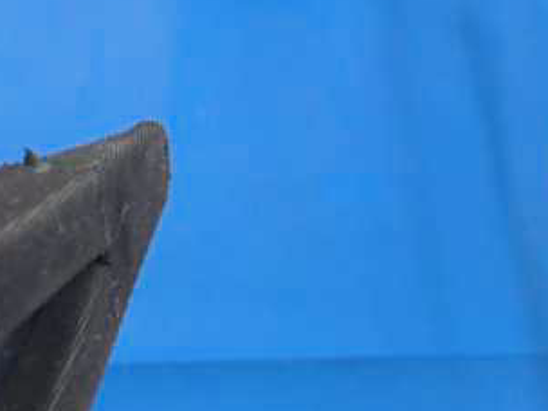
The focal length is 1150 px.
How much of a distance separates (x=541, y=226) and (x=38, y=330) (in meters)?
0.374

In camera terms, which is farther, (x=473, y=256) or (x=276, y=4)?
(x=276, y=4)

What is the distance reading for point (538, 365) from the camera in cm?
44.7

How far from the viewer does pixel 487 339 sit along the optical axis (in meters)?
0.453

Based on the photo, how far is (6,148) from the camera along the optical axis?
50.8cm

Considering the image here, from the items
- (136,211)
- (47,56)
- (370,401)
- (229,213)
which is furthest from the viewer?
(47,56)

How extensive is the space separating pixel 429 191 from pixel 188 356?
0.128m

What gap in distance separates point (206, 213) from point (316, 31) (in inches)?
4.76

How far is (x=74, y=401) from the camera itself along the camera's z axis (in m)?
0.139

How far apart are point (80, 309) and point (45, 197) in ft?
0.066

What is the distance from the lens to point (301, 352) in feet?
1.473

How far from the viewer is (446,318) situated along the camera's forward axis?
1.506 feet

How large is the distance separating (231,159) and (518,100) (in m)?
0.138

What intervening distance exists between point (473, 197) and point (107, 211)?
14.52 inches

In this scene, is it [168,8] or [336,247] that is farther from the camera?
[168,8]

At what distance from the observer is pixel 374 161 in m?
0.508

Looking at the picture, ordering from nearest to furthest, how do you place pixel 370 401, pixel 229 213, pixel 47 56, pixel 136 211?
1. pixel 136 211
2. pixel 370 401
3. pixel 229 213
4. pixel 47 56

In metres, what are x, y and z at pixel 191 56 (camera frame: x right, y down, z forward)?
(-0.039, -0.070, 0.543)

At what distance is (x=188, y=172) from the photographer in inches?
19.74

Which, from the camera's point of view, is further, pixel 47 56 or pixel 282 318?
pixel 47 56

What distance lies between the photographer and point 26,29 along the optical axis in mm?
552

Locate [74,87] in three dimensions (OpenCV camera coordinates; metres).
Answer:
(-0.091, -0.054, 0.530)

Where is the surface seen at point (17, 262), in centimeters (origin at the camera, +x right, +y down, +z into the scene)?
(-2.6, 0.6, 11.8)
